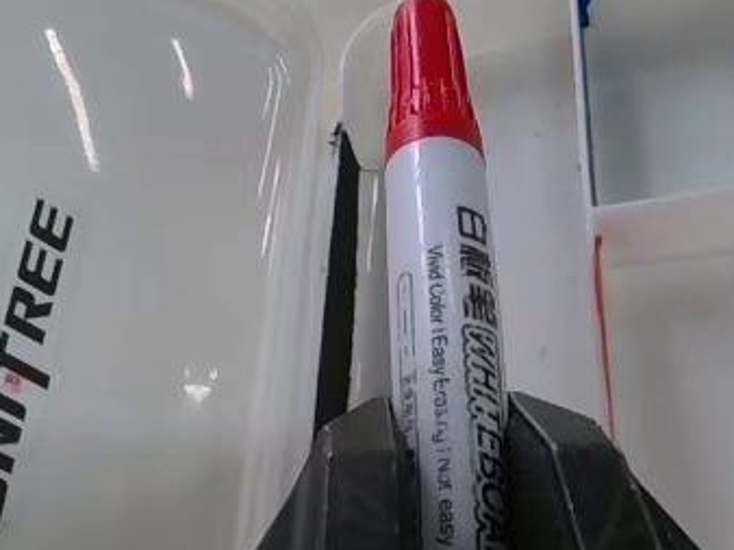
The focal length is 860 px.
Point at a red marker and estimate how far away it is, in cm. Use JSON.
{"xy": [435, 144], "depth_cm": 10.5}
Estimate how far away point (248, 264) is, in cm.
16.1
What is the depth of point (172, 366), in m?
0.143
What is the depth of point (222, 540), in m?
0.138
